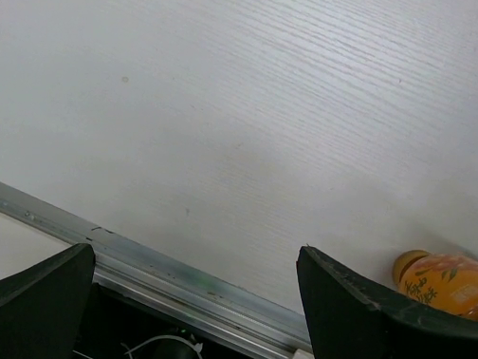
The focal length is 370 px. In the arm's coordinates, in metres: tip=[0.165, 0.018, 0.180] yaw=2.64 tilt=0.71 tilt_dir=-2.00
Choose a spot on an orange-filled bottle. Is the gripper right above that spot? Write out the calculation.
Orange-filled bottle: pixel (456, 284)
Where the gripper would land: (215, 195)
Gap right in the picture ≈ 0.150 m
Gap up in the picture ≈ -0.039 m
Picture right, in the arm's axes = (cos(yaw), sin(yaw)) = (cos(2.64), sin(2.64)) = (-0.877, 0.481)
Picture up, in the arm's axes = (-sin(yaw), cos(yaw)) = (-0.481, -0.877)
Move = gap right * picture right + gap up * picture up = 0.150 * (-0.877, 0.481) + (-0.039) * (-0.481, -0.877) = (-0.113, 0.106) m
Goal = tip + move = (0.165, 0.018) + (-0.113, 0.106) = (0.052, 0.124) m
Distance to move = sqrt((-0.113)^2 + 0.106^2) = 0.155 m
Lined up (within 0.02 m)? 0.155 >= 0.02, so no
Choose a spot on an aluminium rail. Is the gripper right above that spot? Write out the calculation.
Aluminium rail: pixel (157, 270)
Where the gripper would land: (215, 195)
Gap right in the picture ≈ -0.054 m
Gap up in the picture ≈ -0.071 m
Picture right, in the arm's axes = (cos(yaw), sin(yaw)) = (cos(2.64), sin(2.64)) = (-0.877, 0.481)
Picture up, in the arm's axes = (-sin(yaw), cos(yaw)) = (-0.481, -0.877)
Move = gap right * picture right + gap up * picture up = -0.054 * (-0.877, 0.481) + (-0.071) * (-0.481, -0.877) = (0.082, 0.036) m
Goal = tip + move = (0.165, 0.018) + (0.082, 0.036) = (0.247, 0.054) m
Distance to move = sqrt(0.082^2 + 0.036^2) = 0.090 m
Lined up (within 0.02 m)? 0.090 >= 0.02, so no
